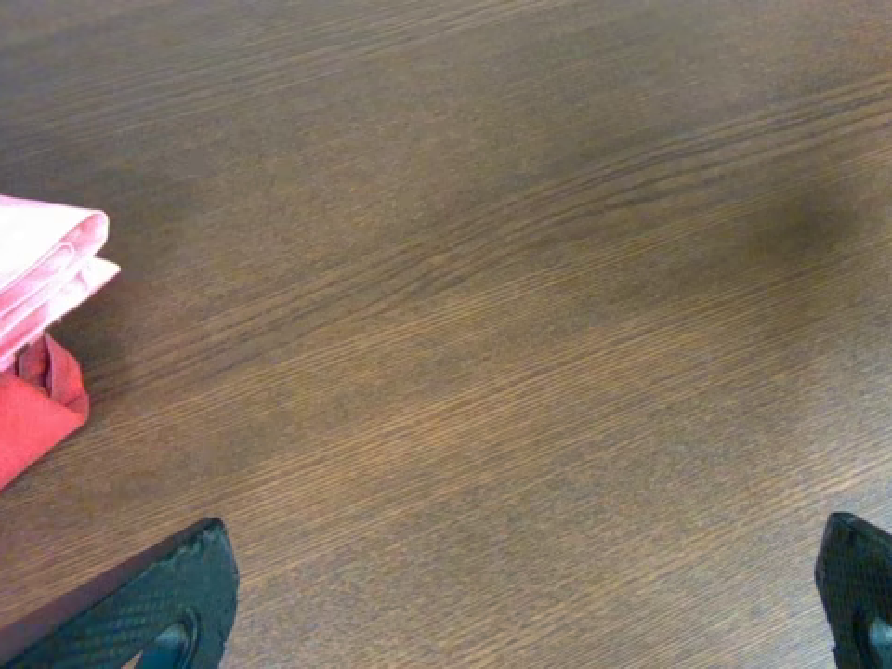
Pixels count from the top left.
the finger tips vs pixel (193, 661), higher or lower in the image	Higher
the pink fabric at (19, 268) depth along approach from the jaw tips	16 cm
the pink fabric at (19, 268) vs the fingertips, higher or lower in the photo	Higher
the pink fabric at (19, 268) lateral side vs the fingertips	Left
